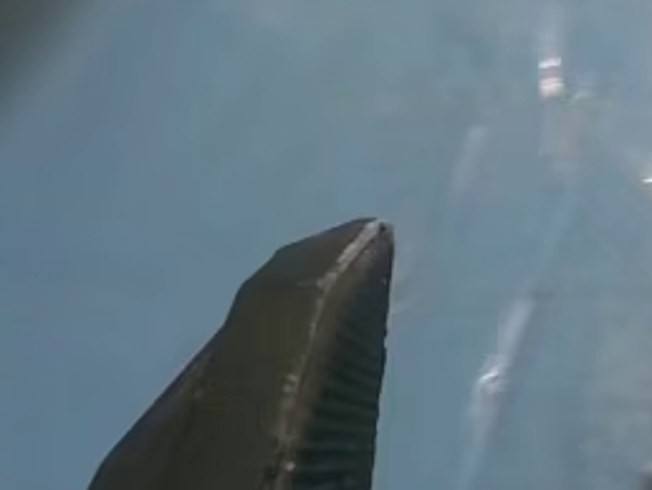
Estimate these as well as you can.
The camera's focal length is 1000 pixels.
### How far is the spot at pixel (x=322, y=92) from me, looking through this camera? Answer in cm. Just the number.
38.7

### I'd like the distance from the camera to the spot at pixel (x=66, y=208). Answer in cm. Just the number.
38.9

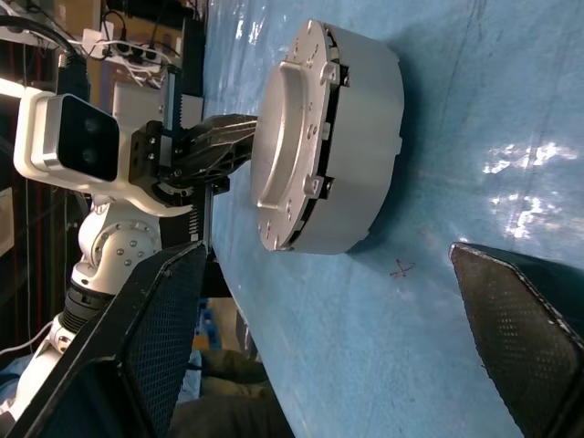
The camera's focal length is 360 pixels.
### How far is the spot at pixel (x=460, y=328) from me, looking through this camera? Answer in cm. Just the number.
10.8

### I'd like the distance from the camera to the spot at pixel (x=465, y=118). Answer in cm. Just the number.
11.2

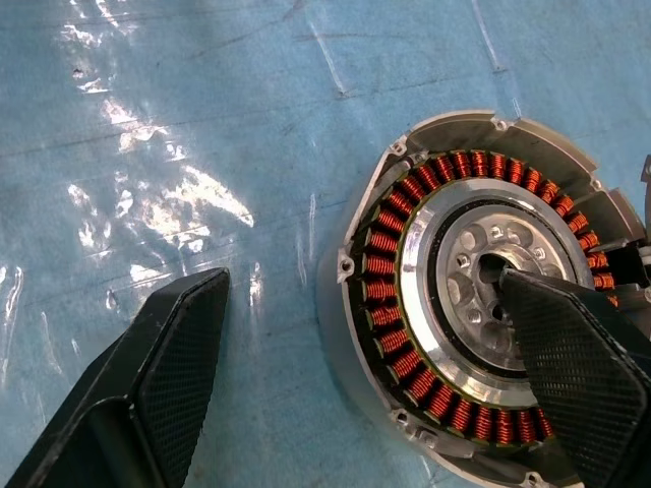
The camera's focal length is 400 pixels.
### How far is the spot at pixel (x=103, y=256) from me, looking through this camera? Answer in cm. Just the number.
10.2

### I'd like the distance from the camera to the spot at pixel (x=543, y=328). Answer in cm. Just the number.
8.6

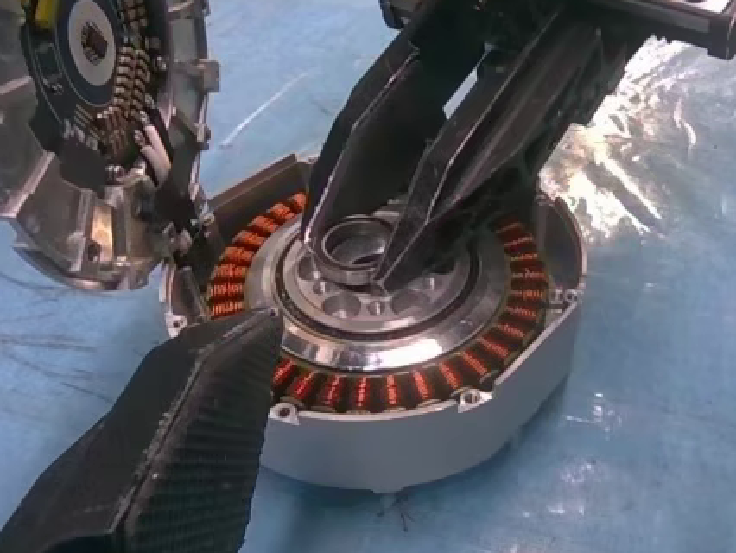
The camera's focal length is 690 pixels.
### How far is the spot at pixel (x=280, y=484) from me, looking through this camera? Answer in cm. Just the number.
14.7

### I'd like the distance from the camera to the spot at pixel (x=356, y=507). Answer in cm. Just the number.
14.2

